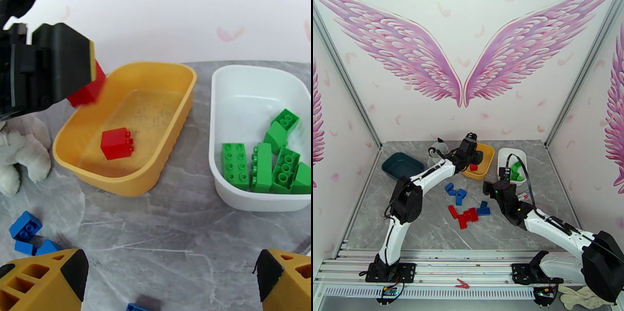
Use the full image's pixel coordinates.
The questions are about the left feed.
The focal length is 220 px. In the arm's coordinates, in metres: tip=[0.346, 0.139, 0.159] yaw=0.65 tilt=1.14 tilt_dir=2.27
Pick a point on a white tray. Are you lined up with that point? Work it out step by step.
White tray: pixel (267, 205)
Where the gripper would land if lowered straight down: (189, 283)
Gap right in the picture ≈ 0.090 m
Gap up in the picture ≈ 0.070 m
Picture right, in the arm's axes = (cos(yaw), sin(yaw)) = (cos(0.65), sin(0.65)) = (0.796, 0.605)
Picture up, in the arm's axes = (-sin(yaw), cos(yaw)) = (-0.605, 0.796)
Move = gap right × picture right + gap up × picture up = 0.090 × (0.796, 0.605) + 0.070 × (-0.605, 0.796) = (0.029, 0.110) m
Target = tip + move = (0.346, 0.139) + (0.029, 0.110) = (0.375, 0.249) m
Length of the move = √(0.029² + 0.110²) = 0.114 m
Lined up (within 0.02 m)? 0.114 ≥ 0.02, so no
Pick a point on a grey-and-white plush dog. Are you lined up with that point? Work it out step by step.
Grey-and-white plush dog: pixel (11, 153)
Where the gripper would land if lowered straight down: (189, 283)
Gap right in the picture ≈ -0.256 m
Gap up in the picture ≈ 0.149 m
Picture right, in the arm's axes = (cos(yaw), sin(yaw)) = (cos(0.65), sin(0.65)) = (0.796, 0.605)
Picture up, in the arm's axes = (-sin(yaw), cos(yaw)) = (-0.605, 0.796)
Move = gap right × picture right + gap up × picture up = -0.256 × (0.796, 0.605) + 0.149 × (-0.605, 0.796) = (-0.294, -0.036) m
Target = tip + move = (0.346, 0.139) + (-0.294, -0.036) = (0.052, 0.103) m
Length of the move = √((-0.294)² + (-0.036)²) = 0.296 m
Lined up (within 0.02 m)? 0.296 ≥ 0.02, so no
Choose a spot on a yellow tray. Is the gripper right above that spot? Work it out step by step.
Yellow tray: pixel (177, 76)
Where the gripper would land if lowered straight down: (189, 283)
Gap right in the picture ≈ 0.001 m
Gap up in the picture ≈ 0.321 m
Picture right, in the arm's axes = (cos(yaw), sin(yaw)) = (cos(0.65), sin(0.65)) = (0.796, 0.605)
Picture up, in the arm's axes = (-sin(yaw), cos(yaw)) = (-0.605, 0.796)
Move = gap right × picture right + gap up × picture up = 0.001 × (0.796, 0.605) + 0.321 × (-0.605, 0.796) = (-0.193, 0.256) m
Target = tip + move = (0.346, 0.139) + (-0.193, 0.256) = (0.153, 0.395) m
Length of the move = √((-0.193)² + 0.256²) = 0.321 m
Lined up (within 0.02 m)? 0.321 ≥ 0.02, so no
